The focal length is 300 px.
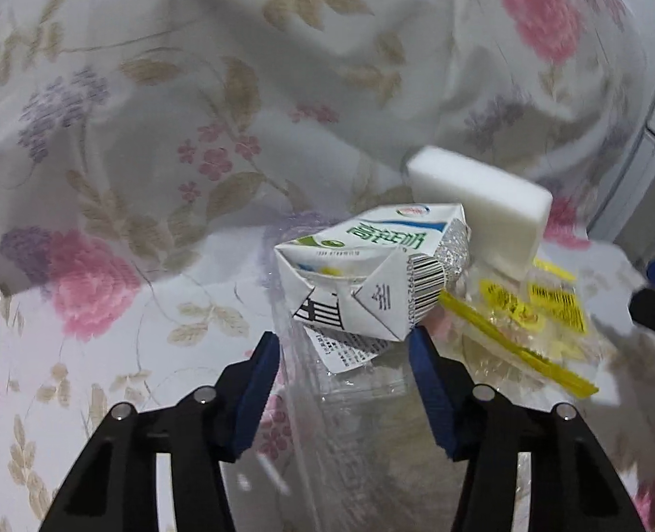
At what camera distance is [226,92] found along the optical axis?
0.455 feet

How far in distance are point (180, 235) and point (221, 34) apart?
0.456 feet

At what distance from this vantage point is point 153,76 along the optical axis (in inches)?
4.49

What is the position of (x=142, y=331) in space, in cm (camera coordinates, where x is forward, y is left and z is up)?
(18.1, 13.4, -4.7)

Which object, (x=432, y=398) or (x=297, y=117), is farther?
(x=297, y=117)

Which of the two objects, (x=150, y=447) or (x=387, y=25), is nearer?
(x=150, y=447)

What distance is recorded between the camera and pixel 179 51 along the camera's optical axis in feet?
0.36

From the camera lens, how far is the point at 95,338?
175 millimetres

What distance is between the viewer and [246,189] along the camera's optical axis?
0.627ft

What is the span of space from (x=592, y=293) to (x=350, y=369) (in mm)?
254

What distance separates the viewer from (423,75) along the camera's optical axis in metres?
0.15

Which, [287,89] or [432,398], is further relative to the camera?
[287,89]

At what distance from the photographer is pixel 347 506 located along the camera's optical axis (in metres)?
0.11

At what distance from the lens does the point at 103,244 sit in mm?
177

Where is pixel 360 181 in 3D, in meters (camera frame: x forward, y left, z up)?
(0.214, -0.024, 0.063)

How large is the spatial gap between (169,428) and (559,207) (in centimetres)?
39.1

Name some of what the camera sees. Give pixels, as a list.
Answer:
- crushed carton (373, 273)

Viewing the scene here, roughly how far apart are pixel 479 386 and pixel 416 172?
0.15 m
